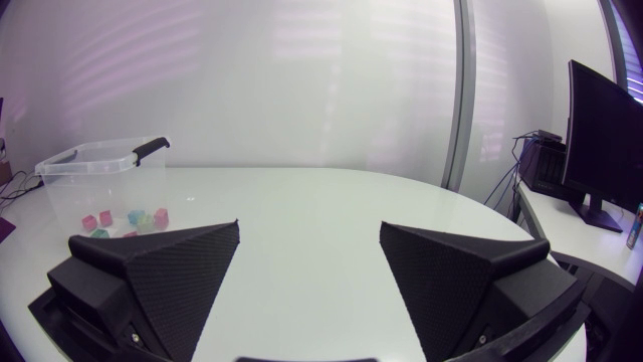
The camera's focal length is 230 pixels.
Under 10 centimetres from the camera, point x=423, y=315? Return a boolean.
true

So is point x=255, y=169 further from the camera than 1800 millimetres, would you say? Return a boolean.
false

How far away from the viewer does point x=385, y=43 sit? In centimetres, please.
72.0

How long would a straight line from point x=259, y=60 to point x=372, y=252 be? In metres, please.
0.669

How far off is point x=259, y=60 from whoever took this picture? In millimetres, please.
696

